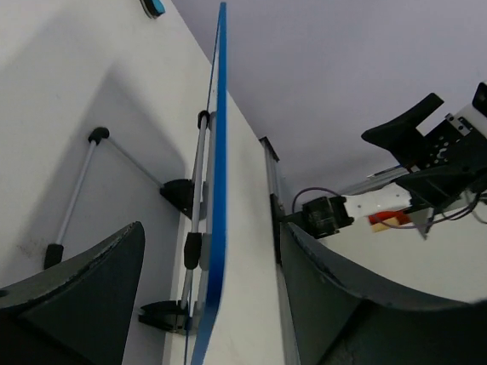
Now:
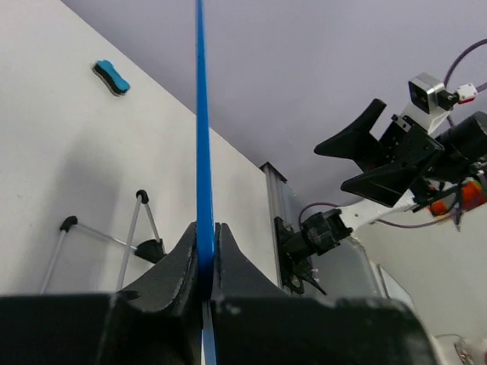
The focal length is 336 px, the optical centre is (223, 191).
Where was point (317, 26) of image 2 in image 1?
[362, 9]
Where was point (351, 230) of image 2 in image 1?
[352, 219]
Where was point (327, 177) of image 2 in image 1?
[316, 165]
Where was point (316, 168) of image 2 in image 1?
[311, 156]
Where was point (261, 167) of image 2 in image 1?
[260, 140]
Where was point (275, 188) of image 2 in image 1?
[270, 165]
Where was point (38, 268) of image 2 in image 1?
[68, 178]
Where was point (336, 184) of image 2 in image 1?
[326, 173]
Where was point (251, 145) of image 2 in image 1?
[256, 116]
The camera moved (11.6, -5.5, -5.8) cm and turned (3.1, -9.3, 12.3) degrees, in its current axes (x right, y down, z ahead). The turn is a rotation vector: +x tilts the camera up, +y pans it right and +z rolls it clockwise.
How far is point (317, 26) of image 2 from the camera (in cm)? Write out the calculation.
Same point in image 1: (362, 9)
Lens distortion: small
Corrected for the turn = (362, 9) rotated by (-3.1, 9.3, -12.3) degrees = (381, -13)
Disparity in x = 381 - 317 = 64 px
Pixels from centre = 381 - 223 = 158 px
Depth = (focal length * move right - pixels from centre * move ahead) / disparity = (336 * 11.6 - 158 * (-5.8)) / 64 = (3897.6 - (-916.4)) / 64 = 4814 / 64 = 75.2 cm
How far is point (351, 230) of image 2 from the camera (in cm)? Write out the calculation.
Same point in image 1: (352, 219)
Lens distortion: small
Corrected for the turn = (352, 219) rotated by (-3.1, 9.3, -12.3) degrees = (425, 204)
Disparity in x = 425 - 351 = 74 px
Pixels from centre = 425 - 223 = 202 px
Depth = (focal length * move right - pixels from centre * move ahead) / disparity = (336 * 11.6 - 202 * (-5.8)) / 74 = (3897.6 - (-1171.6)) / 74 = 5069.2 / 74 = 68.5 cm
